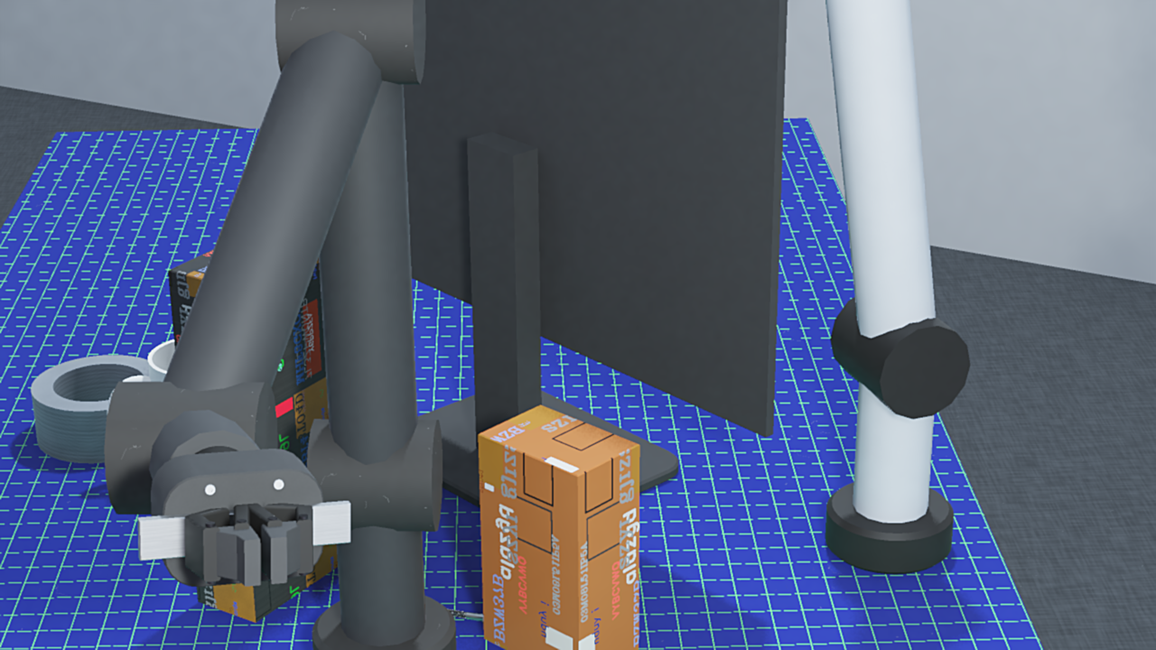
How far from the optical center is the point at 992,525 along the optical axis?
3381 millimetres

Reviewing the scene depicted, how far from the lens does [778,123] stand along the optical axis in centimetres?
144.9

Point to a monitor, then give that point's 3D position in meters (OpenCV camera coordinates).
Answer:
[601, 202], at (0.018, -0.092, 1.606)

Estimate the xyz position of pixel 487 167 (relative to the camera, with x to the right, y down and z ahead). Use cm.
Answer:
(-7.0, -12.2, 165.6)

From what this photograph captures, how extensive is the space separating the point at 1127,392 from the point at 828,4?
253.5cm

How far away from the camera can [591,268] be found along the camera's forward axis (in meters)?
1.637

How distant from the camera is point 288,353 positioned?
150.8 centimetres

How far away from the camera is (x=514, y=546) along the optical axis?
1466 mm

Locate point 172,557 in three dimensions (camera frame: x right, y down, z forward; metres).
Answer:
(-0.198, 0.114, 1.046)

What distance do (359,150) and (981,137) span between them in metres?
3.197

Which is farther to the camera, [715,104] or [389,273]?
[715,104]

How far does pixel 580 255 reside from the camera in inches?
64.70

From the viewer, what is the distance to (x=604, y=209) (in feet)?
5.270

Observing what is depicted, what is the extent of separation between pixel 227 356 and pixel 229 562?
19.8 cm

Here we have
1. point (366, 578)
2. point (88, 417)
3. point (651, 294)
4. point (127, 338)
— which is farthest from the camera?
point (127, 338)

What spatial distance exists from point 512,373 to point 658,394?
22.3 cm

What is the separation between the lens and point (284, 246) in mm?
1218

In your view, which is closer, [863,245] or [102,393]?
[863,245]
